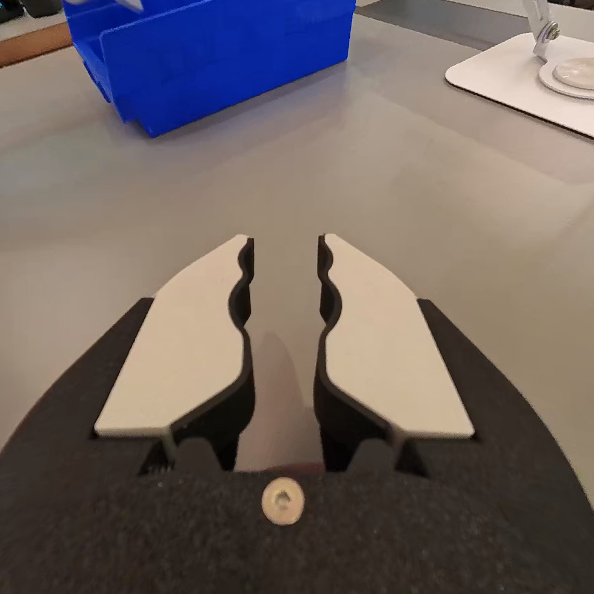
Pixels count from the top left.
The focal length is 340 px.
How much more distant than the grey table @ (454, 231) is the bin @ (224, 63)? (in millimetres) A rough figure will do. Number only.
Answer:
85
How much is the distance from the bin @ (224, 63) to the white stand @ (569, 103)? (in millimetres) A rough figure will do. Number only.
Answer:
330
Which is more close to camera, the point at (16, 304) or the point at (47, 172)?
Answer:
point at (16, 304)
